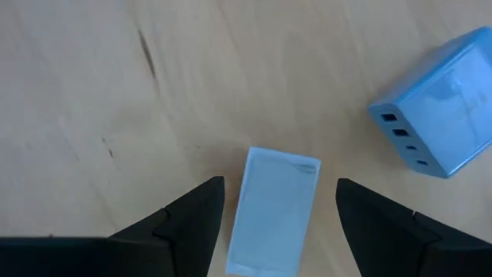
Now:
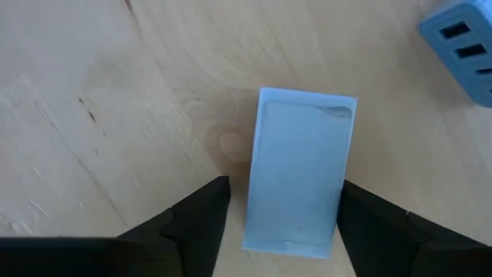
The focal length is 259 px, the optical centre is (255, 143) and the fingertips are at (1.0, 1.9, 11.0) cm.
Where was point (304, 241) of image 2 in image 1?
[275, 268]
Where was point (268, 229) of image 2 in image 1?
[247, 257]
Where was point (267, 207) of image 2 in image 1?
[247, 240]
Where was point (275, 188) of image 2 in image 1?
[255, 226]
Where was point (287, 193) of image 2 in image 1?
[264, 230]
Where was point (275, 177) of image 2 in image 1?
[255, 217]
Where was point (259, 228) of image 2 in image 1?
[241, 255]
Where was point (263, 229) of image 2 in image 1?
[243, 256]
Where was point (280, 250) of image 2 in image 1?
[255, 274]
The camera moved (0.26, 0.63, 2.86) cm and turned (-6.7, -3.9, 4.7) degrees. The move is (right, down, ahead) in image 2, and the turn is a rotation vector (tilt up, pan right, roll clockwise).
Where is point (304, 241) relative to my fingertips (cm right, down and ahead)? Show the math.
In image 1: (275, 268)
Lens distortion: small
With the camera's turn undone = (275, 268) rotated by (6.7, 3.9, -4.7) degrees = (300, 231)
Shift in y = 231 - 241 = -10 px
Pixels from centre = 231 - 143 = 88 px
Depth = (focal length * move down - pixels from centre * move ahead) / shift = (259 * 0.63 - 88 * 2.86) / (-10) = (163.17 - 251.68) / (-10) = -88.51 / (-10) = 8.9 cm
Right of the camera = (x - centre x) * depth / focal length = (304 - 255) * 8.9 / 259 = 1.7 cm
Down from the camera = (y - centre y) * depth / focal length = (241 - 143) * 8.9 / 259 = 3.4 cm
Offset = (right, down, depth) - fingertips = (1.7, 3.4, 8.9) - (1.0, 1.9, 11.0) = (0.7, 1.5, -2.1) cm
Between the fingers? yes
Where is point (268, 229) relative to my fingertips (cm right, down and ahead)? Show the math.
In image 1: (247, 257)
Lens distortion: small
With the camera's turn undone = (247, 257) rotated by (6.7, 3.9, -4.7) degrees = (272, 222)
Shift in y = 222 - 229 = -7 px, too small to triangulate
Depth: about 9.4 cm
Right of the camera = (x - centre x) * depth / focal length = (268 - 255) * 9.4 / 259 = 0.5 cm
Down from the camera = (y - centre y) * depth / focal length = (229 - 143) * 9.4 / 259 = 3.1 cm
Offset = (right, down, depth) - fingertips = (0.5, 3.1, 9.4) - (1.0, 1.9, 11.0) = (-0.5, 1.2, -1.6) cm
Between the fingers? yes
